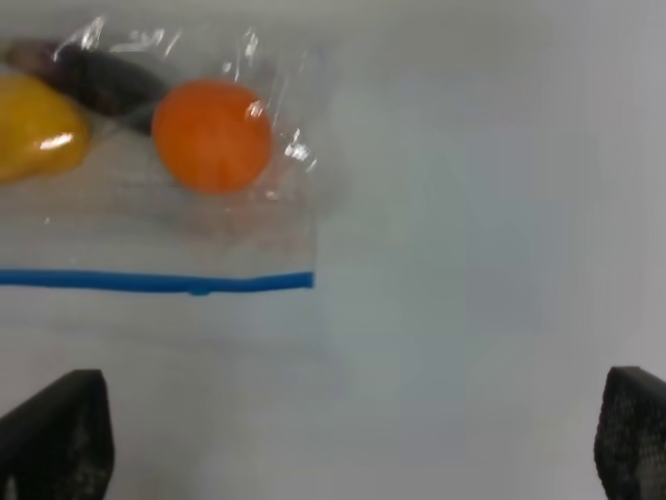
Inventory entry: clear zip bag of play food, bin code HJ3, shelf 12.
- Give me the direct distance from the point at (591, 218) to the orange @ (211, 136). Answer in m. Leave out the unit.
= 0.250
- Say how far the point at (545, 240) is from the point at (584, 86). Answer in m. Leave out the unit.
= 0.114
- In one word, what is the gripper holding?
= Nothing
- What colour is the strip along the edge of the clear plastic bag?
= The strip is blue.
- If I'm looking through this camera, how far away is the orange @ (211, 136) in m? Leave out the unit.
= 0.407
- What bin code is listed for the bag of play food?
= The bin code listed is HJ3.
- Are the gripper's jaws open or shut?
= The gripper's jaws are open.
